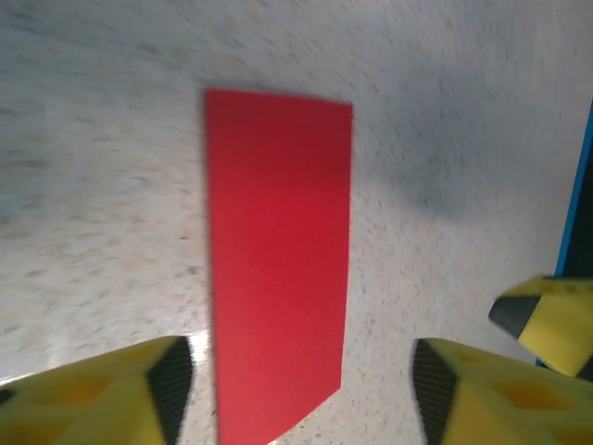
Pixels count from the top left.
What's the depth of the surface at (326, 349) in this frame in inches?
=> I'd say 9 inches.
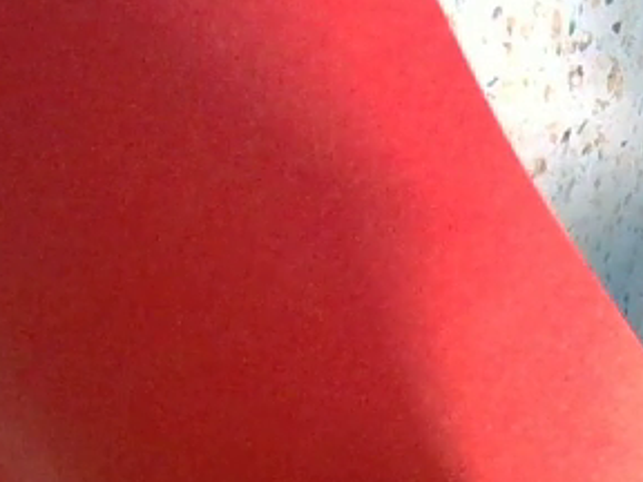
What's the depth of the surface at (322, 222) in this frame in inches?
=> I'd say 3 inches.
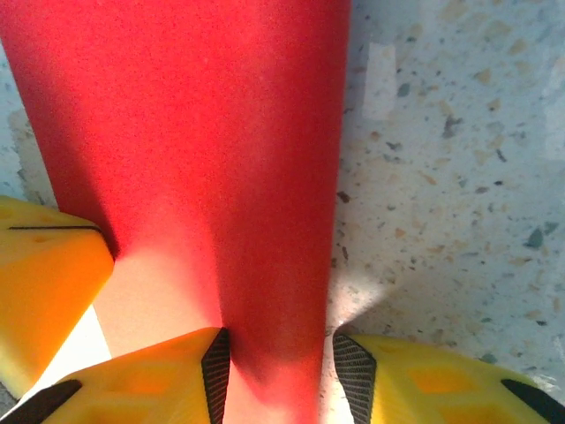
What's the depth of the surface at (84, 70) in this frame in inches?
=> I'd say 3 inches.
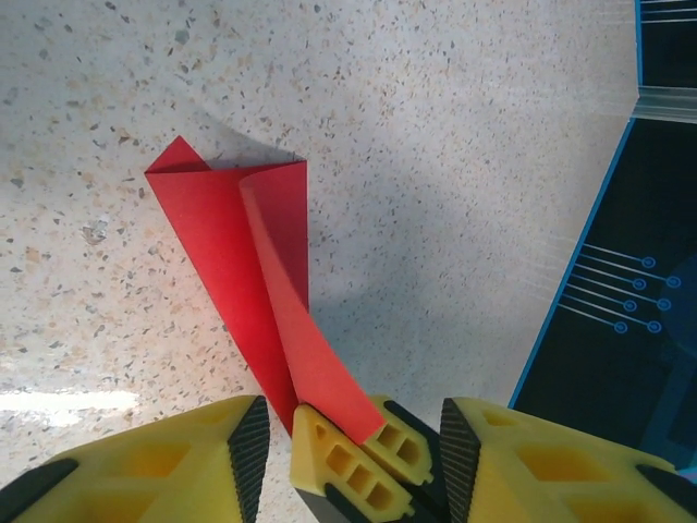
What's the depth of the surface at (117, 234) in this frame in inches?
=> I'd say 6 inches.
